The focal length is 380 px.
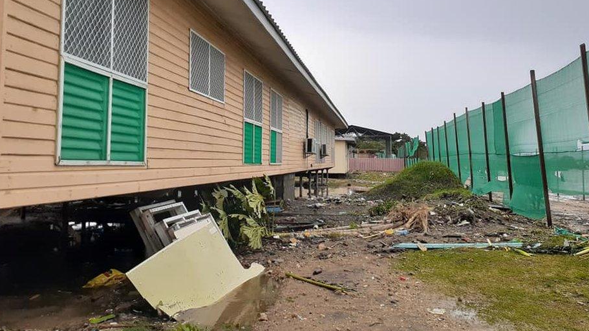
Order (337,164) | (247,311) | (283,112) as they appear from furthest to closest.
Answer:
(337,164) > (283,112) > (247,311)

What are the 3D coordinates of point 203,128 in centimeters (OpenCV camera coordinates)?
(-144, -59, 598)

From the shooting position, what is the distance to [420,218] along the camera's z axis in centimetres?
823

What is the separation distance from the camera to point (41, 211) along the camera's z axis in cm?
996

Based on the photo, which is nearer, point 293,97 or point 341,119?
point 293,97

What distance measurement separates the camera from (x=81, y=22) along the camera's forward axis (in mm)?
3477

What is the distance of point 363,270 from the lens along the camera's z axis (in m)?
5.45

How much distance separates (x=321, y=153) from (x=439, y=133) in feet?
18.7

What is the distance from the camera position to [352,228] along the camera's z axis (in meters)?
8.48

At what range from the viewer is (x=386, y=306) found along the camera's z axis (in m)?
4.09

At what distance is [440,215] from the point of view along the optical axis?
30.1 ft

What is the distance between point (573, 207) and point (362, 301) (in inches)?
472

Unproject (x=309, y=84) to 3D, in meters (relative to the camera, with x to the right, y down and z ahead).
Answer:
(0.47, -2.55, 11.85)

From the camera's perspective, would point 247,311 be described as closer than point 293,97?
Yes

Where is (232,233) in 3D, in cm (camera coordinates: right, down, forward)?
(-115, 127, 698)

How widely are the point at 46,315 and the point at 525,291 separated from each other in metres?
5.28

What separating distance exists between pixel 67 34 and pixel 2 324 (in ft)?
9.24

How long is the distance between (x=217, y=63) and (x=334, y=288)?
433cm

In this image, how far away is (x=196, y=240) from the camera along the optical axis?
466 cm

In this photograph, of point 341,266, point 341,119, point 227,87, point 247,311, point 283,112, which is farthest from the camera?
point 341,119

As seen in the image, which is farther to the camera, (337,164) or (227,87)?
(337,164)

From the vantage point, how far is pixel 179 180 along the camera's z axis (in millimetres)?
5226

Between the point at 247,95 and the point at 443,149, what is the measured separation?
12227mm
